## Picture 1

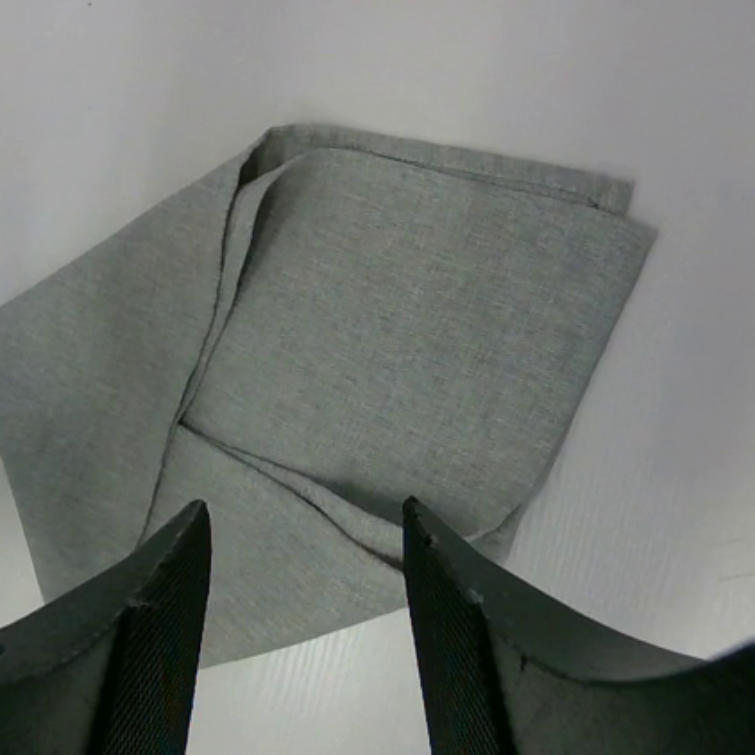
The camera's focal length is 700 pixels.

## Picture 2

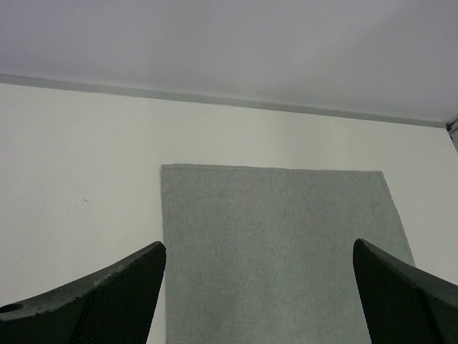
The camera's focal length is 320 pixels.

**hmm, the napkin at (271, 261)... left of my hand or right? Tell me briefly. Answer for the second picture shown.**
Easy: right.

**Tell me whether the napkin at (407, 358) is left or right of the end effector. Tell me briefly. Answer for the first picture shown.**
Right.

